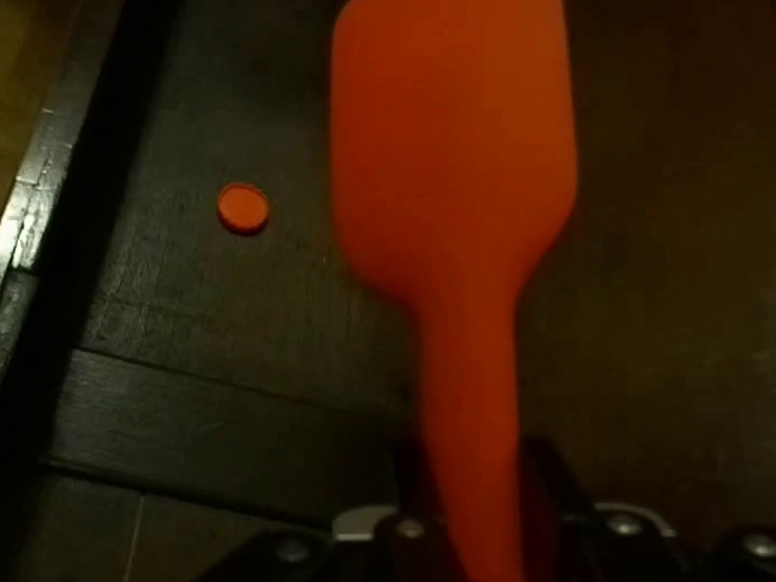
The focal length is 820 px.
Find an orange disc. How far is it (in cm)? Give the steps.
Pixel: (242, 209)
Endpoints: (215, 209), (270, 209)
Apparent span = 270 - 215 = 55 px
Real span ≈ 3.4 cm
Depth = focal length · real span / apparent span = 820 · 3.4 / 55 = 50.7 cm
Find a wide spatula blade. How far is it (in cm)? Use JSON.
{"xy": [452, 129], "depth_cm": 17.7}
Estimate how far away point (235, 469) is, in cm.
44.2
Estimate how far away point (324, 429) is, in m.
0.465
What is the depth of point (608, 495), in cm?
30.2
